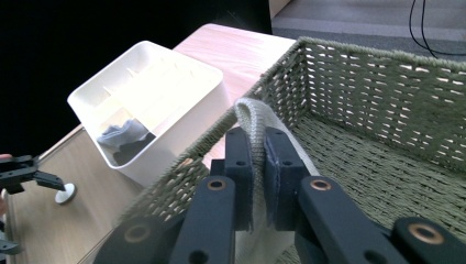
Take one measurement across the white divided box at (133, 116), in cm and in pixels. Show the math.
True size ≈ 20.2 cm
Endpoints: (99, 150), (192, 59)
Size in the image = sqrt((192 - 99)^2 + (150 - 59)^2) = 130 px
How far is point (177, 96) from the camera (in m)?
0.426
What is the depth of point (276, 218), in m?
0.080
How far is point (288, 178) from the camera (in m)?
0.077
